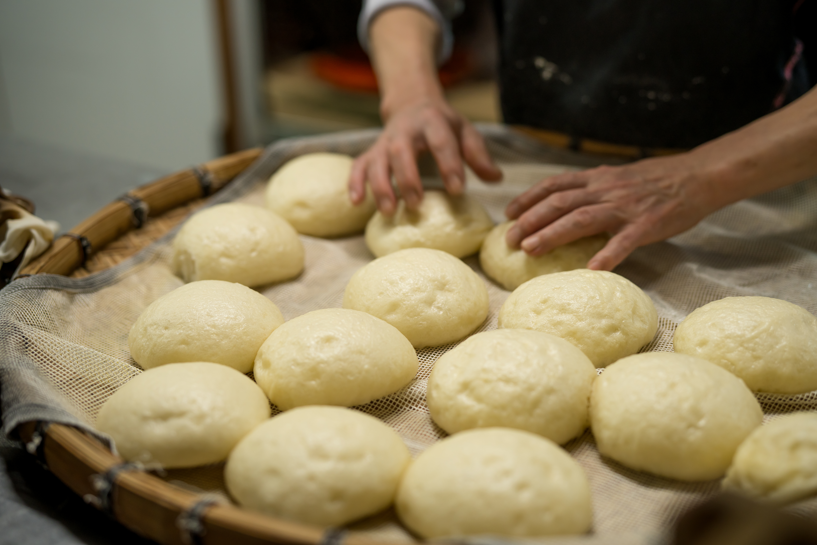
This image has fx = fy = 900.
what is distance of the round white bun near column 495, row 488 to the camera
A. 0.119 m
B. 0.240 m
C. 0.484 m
C
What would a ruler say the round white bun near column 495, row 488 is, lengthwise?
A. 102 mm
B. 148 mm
A
